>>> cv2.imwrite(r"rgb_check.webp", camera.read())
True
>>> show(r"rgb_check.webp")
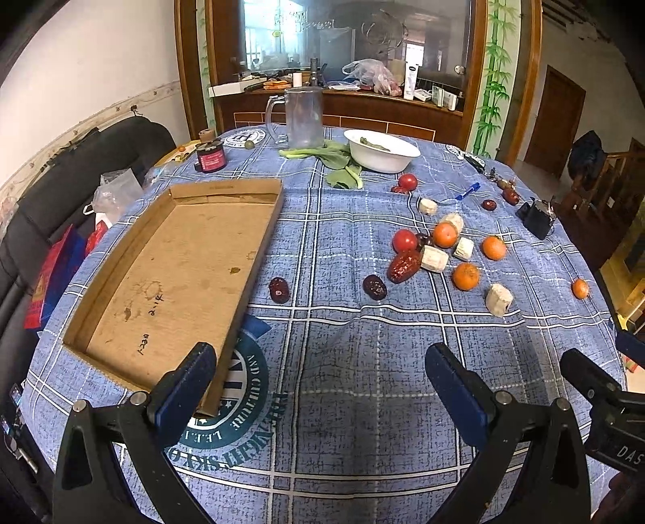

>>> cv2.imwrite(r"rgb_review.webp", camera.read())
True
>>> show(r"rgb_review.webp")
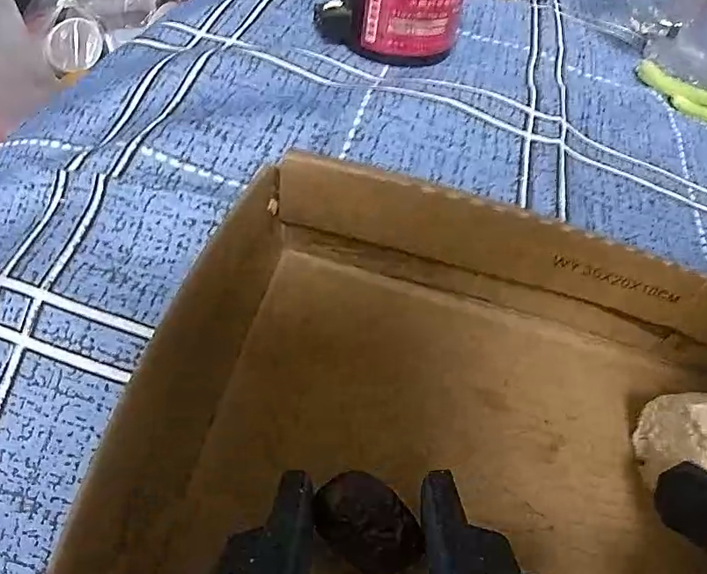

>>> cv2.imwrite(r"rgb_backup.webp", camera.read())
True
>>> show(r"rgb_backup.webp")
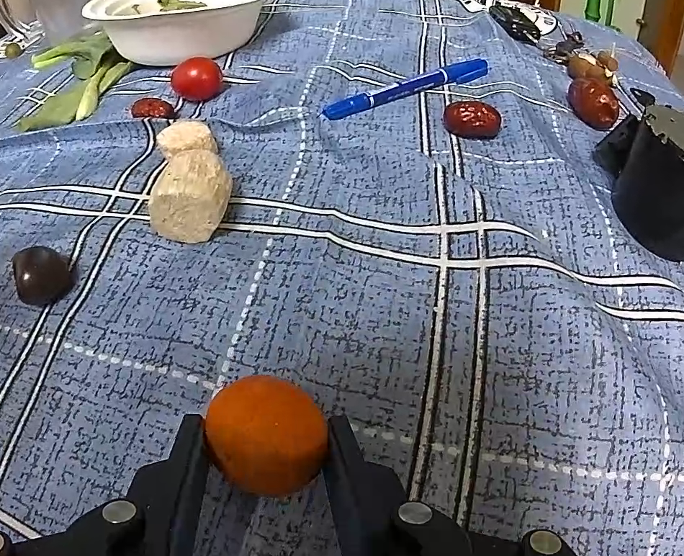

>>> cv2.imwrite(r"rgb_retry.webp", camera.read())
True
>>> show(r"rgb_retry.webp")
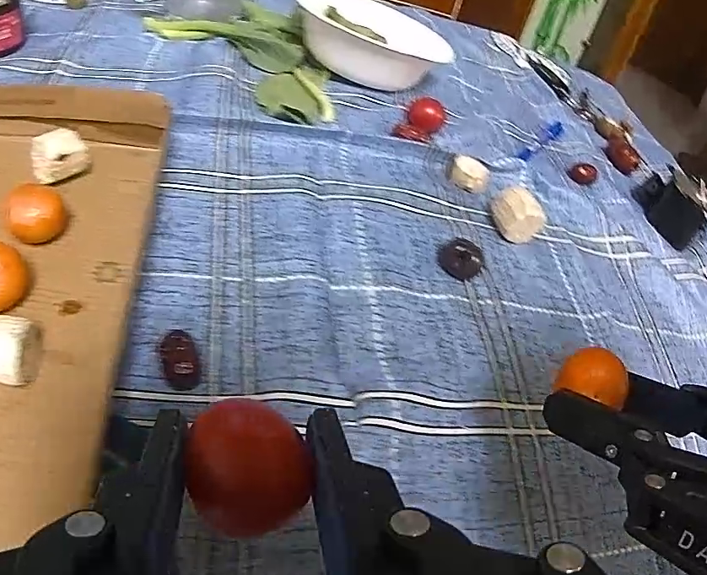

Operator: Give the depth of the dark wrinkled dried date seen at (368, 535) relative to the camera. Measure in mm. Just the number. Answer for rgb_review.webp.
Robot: 105
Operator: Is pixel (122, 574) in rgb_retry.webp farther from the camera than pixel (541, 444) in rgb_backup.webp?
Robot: No
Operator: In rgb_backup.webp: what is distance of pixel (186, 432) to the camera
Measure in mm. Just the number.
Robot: 99
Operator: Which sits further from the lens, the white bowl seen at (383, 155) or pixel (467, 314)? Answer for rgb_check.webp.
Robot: white bowl seen at (383, 155)
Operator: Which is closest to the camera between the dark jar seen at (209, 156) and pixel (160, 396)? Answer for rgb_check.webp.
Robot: pixel (160, 396)
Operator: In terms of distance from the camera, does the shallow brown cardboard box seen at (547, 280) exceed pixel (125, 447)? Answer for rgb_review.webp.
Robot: Yes
